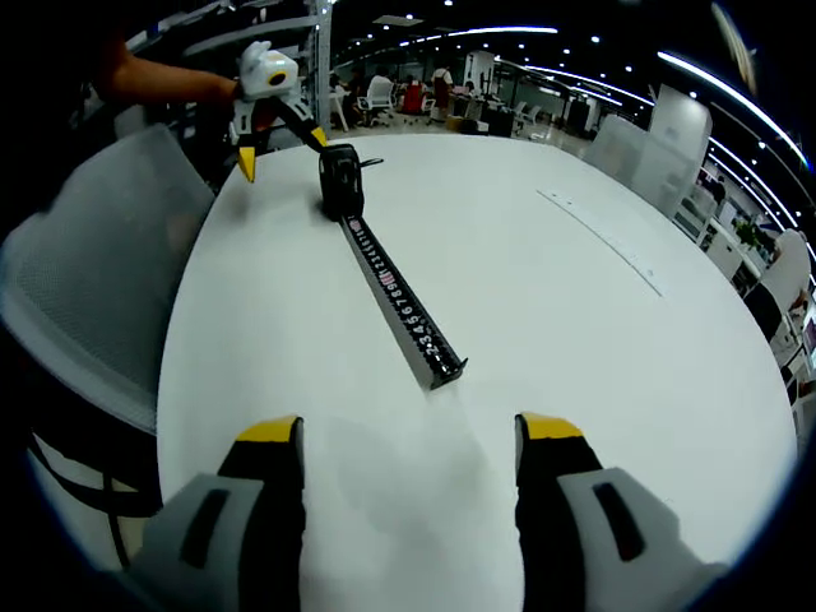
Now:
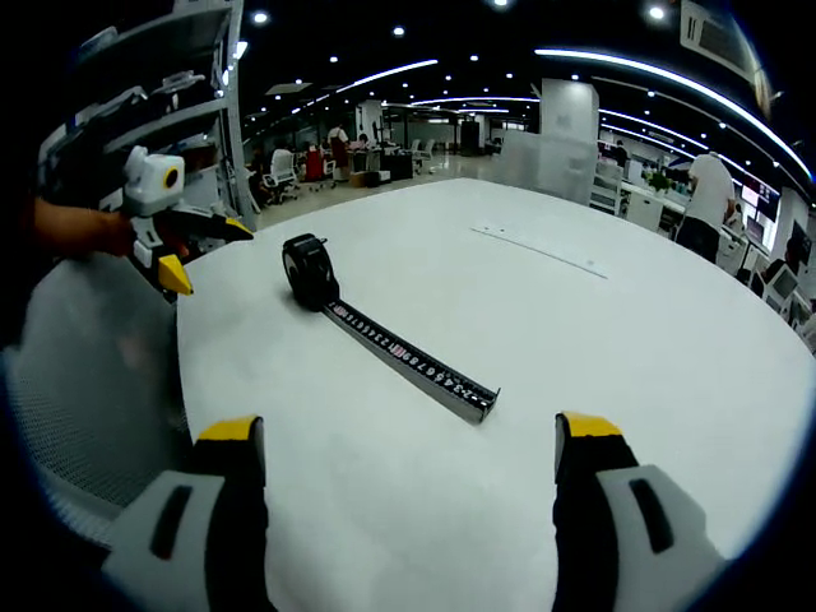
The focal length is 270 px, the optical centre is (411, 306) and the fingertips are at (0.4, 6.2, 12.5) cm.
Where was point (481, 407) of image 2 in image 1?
[438, 373]
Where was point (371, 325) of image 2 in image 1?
[375, 246]
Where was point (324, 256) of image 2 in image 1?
[354, 168]
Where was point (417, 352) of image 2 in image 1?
[404, 285]
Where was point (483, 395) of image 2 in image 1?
[447, 360]
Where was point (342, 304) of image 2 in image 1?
[360, 219]
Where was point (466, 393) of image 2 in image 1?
[430, 348]
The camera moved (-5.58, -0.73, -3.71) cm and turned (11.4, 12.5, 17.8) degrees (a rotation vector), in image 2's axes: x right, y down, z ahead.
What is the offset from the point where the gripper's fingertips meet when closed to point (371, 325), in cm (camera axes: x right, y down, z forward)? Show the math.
Match in image 1: (375, 246)
Lens distortion: small
Corrected for the turn = (375, 246) rotated by (-11.4, -12.5, -17.8) degrees = (305, 322)
Disparity in x = 305 - 371 = -66 px
Pixels from centre = 305 - 411 = -106 px
Depth = (focal length * move right - pixels from centre * move ahead) / disparity = (270 * (-5.58) - (-106) * (-3.71)) / (-66) = (-1506.6 - 393.26) / (-66) = -1899.86 / (-66) = 28.8 cm
Right of the camera = (x - centre x) * depth / focal length = (371 - 411) * 28.8 / 270 = -4.3 cm
Down from the camera = (y - centre y) * depth / focal length = (325 - 306) * 28.8 / 270 = 2.0 cm
From the fingertips = (right, down, depth) - fingertips = (-4.3, 2.0, 28.8) - (0.4, 6.2, 12.5) = (-4.7, -4.2, 16.3) cm
Between the fingers? no
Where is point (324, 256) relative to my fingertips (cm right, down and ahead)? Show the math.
Match in image 1: (354, 168)
Lens distortion: too large to triangulate
Depth by eye ~ 31.6 cm
Right of the camera ~ -10.7 cm
Down from the camera ~ -6.1 cm
From the fingertips = (right, down, depth) - fingertips = (-10.7, -6.1, 31.6) - (0.4, 6.2, 12.5) = (-11.1, -12.3, 19.1) cm
Between the fingers? no
